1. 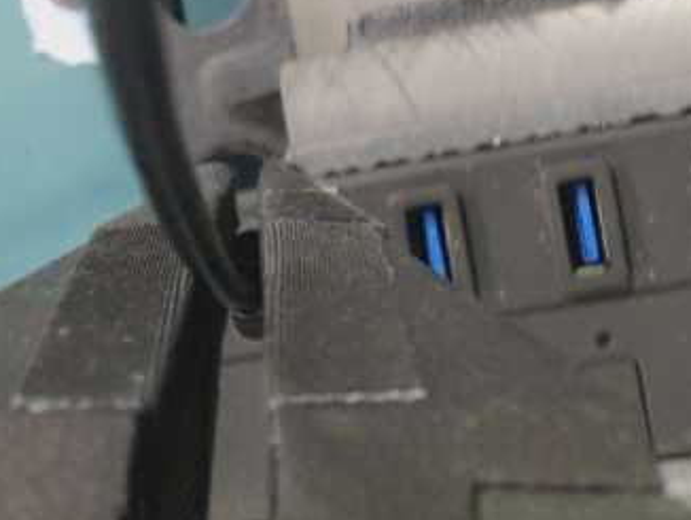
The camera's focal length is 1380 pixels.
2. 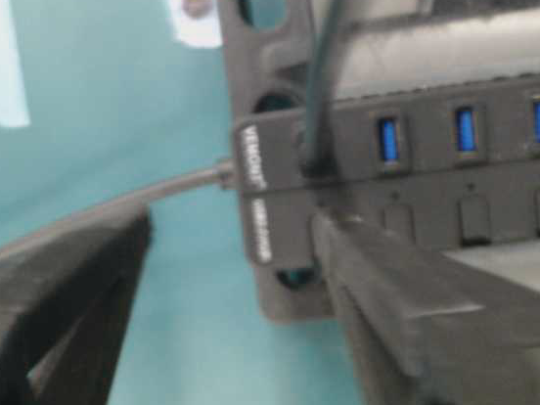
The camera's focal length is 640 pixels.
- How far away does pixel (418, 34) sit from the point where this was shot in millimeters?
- ~179 millimeters
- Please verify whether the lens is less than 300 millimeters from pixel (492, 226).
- yes
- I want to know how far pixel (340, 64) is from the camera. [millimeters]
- ~180 millimeters
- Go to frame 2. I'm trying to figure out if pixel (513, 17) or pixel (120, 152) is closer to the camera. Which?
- pixel (513, 17)
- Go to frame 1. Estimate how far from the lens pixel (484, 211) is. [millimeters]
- ~168 millimeters
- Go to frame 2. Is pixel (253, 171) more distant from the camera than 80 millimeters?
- yes
